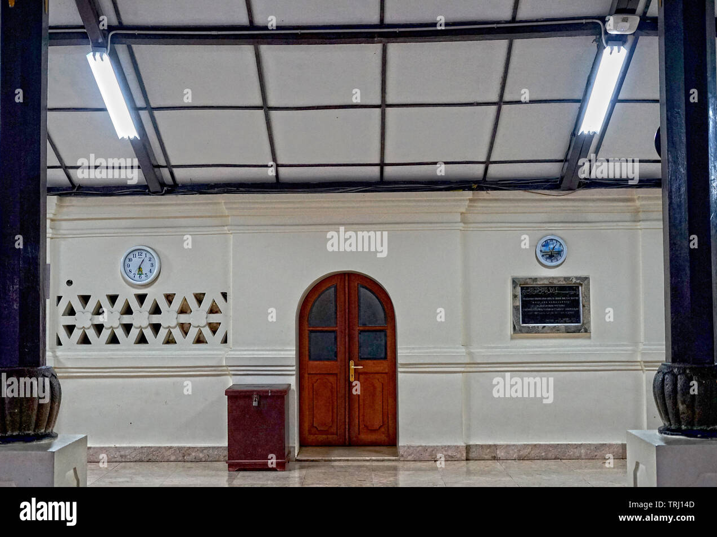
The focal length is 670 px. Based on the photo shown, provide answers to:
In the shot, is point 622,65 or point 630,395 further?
point 630,395

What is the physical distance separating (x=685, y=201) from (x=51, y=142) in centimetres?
628

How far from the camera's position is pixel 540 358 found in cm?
795

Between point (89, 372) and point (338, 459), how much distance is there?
123 inches

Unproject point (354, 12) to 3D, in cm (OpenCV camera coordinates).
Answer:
(-4, -229, 602)

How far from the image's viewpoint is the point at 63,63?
21.2ft

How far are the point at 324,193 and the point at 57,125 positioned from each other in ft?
9.74

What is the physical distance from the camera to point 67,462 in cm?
421

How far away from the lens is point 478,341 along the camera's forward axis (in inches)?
318

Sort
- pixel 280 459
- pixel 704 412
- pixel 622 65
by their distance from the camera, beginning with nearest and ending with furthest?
pixel 704 412, pixel 622 65, pixel 280 459

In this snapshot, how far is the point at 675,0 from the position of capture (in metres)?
4.65

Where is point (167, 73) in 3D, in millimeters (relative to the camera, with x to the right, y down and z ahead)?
(-1853, -1894, 6531)

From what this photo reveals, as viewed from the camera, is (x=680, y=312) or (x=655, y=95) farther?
(x=655, y=95)

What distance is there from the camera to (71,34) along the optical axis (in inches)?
236

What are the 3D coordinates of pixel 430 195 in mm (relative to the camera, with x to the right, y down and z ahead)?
(845, -855, 7900)

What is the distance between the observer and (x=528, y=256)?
26.6 ft

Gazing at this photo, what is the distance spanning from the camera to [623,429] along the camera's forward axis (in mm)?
7960

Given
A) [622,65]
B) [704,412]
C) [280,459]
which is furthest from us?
[280,459]

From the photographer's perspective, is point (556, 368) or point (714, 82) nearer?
point (714, 82)

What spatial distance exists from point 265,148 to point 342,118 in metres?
0.97

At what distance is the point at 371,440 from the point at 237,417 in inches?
70.0

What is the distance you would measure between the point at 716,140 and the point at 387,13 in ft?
9.75

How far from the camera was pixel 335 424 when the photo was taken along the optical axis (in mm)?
8296
